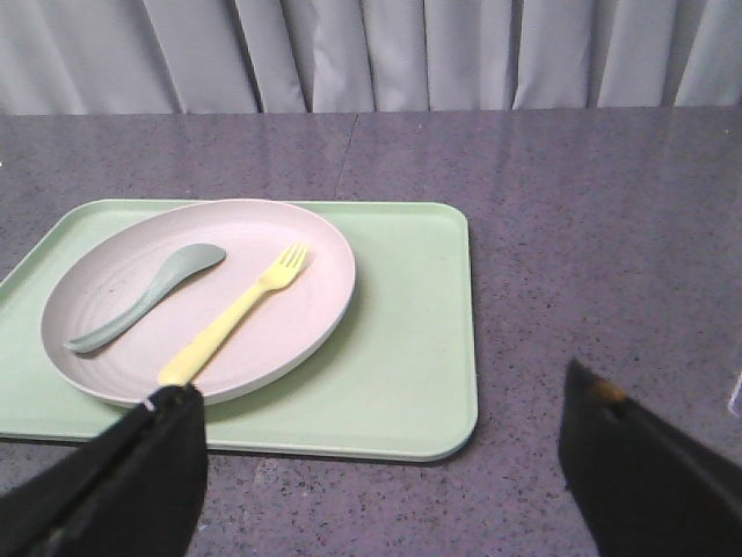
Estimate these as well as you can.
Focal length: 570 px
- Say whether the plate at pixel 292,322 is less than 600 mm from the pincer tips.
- yes
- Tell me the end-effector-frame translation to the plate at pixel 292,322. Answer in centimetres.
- 6.1 cm left, 11.8 cm down and 28.4 cm forward
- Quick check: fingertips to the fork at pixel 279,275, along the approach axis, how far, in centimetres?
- 33.2 cm
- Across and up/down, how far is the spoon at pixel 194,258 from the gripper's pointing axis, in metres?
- 0.148 m left and 0.089 m down
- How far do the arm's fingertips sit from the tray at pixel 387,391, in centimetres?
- 25.8 cm
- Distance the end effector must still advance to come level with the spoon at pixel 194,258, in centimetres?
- 34.5 cm
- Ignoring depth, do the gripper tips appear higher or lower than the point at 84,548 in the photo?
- higher
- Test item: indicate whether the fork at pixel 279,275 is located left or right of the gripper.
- left
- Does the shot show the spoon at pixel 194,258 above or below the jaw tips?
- above
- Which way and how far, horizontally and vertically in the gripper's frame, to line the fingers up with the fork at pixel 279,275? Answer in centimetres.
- 7.6 cm left and 9.9 cm down
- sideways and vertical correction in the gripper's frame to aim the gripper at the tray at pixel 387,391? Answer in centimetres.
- 0.9 cm right and 13.5 cm down
